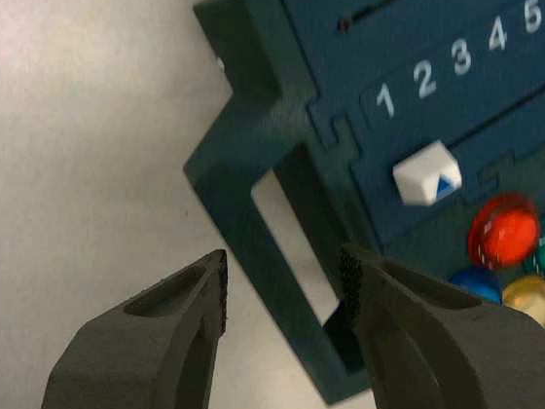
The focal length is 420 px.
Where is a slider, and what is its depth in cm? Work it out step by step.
Pixel: (428, 173)
Edges: (399, 193), (455, 160)
Apparent size = sqrt((455 - 399)**2 + (193 - 160)**2) = 65 px
Actual size ~ 2.1 cm
Depth = focal length * actual size / apparent size = 420 * 2.1 / 65 = 13.6 cm
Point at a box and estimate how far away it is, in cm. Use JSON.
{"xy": [293, 84], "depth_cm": 12.4}
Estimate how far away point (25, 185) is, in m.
0.192
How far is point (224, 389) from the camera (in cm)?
27.0
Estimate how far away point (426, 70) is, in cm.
13.7
